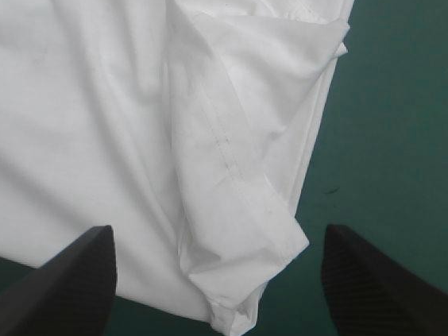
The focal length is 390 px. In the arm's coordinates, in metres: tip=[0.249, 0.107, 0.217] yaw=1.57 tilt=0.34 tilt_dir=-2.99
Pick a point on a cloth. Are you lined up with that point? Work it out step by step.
Cloth: at (146, 106)
Spot straight below the gripper: (223, 201)
Offset right in the picture ≈ -0.052 m
Offset up in the picture ≈ 0.056 m
Picture right, in the arm's axes = (cos(yaw), sin(yaw)) = (cos(1.57), sin(1.57)) = (0.001, 1.000)
Picture up, in the arm's axes = (-sin(yaw), cos(yaw)) = (-1.000, 0.001)
Move = offset right × picture right + offset up × picture up = -0.052 × (0.001, 1.000) + 0.056 × (-1.000, 0.001) = (-0.056, -0.052) m
Target = tip + move = (0.249, 0.107) + (-0.056, -0.052) = (0.193, 0.055) m
Length of the move = √((-0.056)² + (-0.052)²) = 0.076 m
Lined up (within 0.02 m)? 0.076 ≥ 0.02, so no
